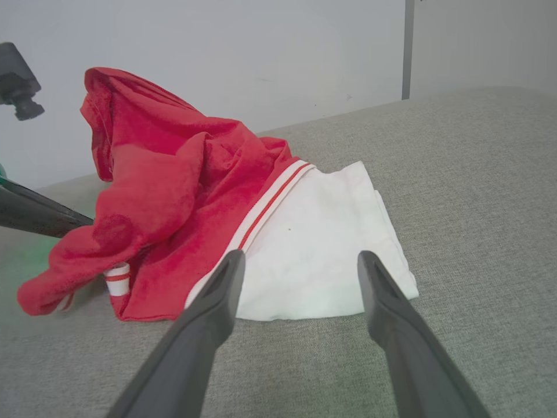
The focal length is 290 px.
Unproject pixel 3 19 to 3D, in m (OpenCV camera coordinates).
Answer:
(-0.394, -0.271, 0.407)

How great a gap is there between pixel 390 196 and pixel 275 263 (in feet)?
0.35

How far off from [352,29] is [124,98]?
0.38m

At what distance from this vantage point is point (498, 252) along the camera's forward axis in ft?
0.56

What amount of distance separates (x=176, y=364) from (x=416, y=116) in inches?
13.47

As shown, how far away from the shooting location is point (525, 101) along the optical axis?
0.31 metres

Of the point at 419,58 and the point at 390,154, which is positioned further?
the point at 419,58

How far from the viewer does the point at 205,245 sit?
217 mm

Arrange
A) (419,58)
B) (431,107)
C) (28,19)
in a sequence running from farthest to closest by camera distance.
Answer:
(419,58), (28,19), (431,107)

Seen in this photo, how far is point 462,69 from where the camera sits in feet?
1.77

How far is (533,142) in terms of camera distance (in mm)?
246

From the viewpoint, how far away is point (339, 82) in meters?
0.51

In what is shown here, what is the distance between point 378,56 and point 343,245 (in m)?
0.43

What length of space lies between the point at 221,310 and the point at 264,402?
3.74 inches

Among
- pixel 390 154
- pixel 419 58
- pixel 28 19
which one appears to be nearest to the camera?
pixel 390 154

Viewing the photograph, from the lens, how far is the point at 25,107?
0.703 ft

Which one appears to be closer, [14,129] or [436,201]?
[436,201]

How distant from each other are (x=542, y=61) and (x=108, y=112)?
0.78 metres

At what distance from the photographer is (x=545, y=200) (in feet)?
0.63

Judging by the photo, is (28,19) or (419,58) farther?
(419,58)

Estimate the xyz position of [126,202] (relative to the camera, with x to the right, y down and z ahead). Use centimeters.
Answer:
(-9.7, -0.4, 19.0)

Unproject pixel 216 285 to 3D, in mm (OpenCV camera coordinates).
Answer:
(-19, 24, 90)

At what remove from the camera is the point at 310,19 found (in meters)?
0.44
